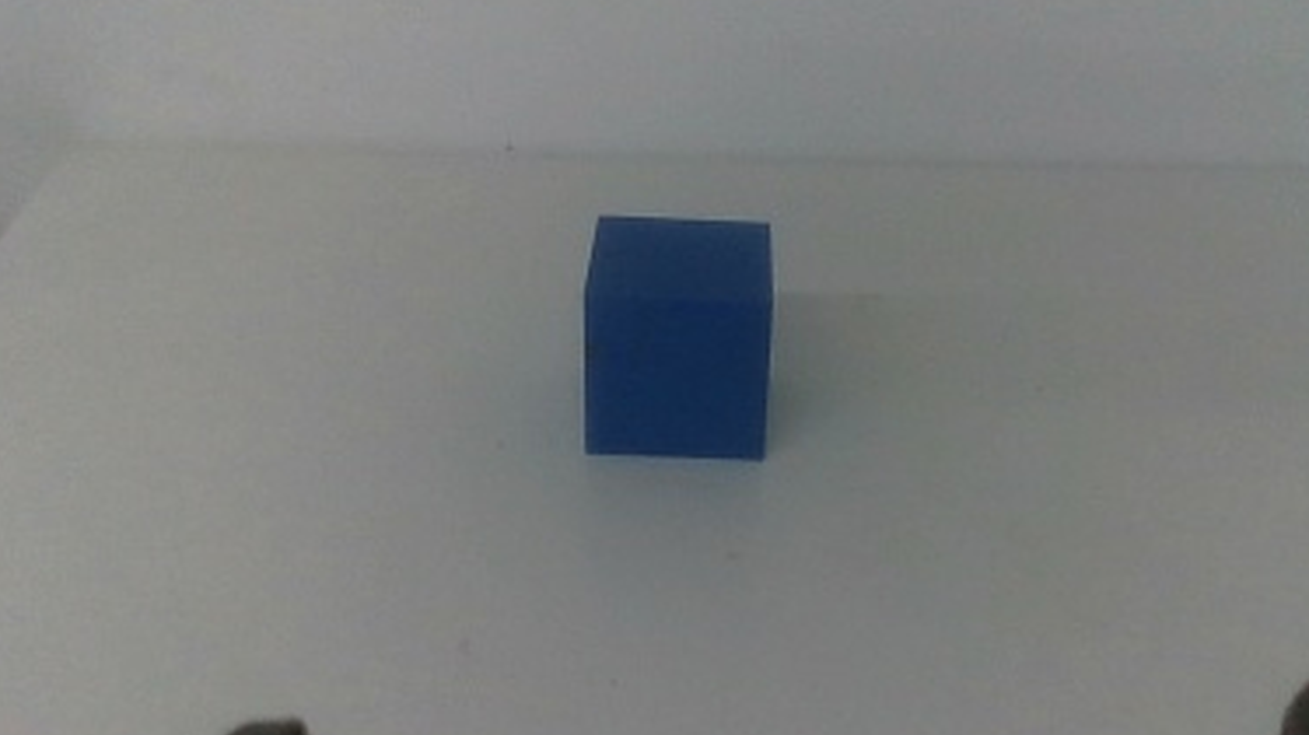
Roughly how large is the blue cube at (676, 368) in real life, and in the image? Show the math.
Real size ≈ 6.6 cm
Edges: (673, 453), (682, 222)
Apparent size = √((682 - 673)² + (453 - 222)²) = 231 px
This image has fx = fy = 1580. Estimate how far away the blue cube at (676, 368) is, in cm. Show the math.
Depth = focal length × real size / apparent size = 1580 × 6.6 / 231 = 45.1 cm
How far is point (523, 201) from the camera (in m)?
0.590
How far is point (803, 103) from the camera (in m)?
0.613
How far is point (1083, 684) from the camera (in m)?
0.370
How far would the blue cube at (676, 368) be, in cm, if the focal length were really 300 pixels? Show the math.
Depth = focal length × real size / apparent size = 300 × 6.6 / 231 = 8.6 cm
